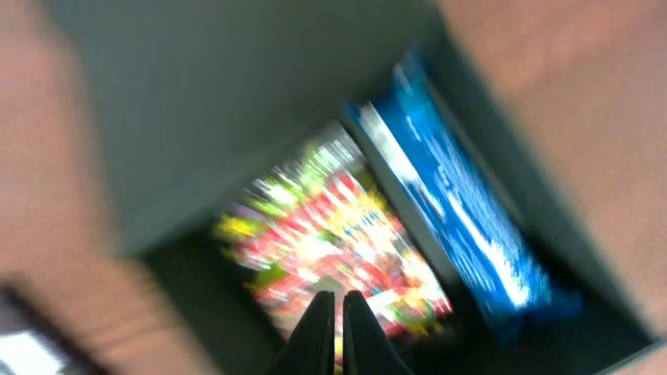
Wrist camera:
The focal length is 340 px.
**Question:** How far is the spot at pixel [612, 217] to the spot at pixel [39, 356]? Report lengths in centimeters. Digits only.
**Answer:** 44.2

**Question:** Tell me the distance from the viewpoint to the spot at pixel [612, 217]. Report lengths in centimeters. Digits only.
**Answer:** 22.4

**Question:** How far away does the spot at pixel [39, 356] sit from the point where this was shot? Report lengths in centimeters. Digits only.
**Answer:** 27.0

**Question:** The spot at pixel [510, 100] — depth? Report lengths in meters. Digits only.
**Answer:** 0.225

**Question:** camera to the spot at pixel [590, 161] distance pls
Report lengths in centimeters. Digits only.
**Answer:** 22.3

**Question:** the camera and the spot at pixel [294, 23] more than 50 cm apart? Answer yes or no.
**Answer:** No

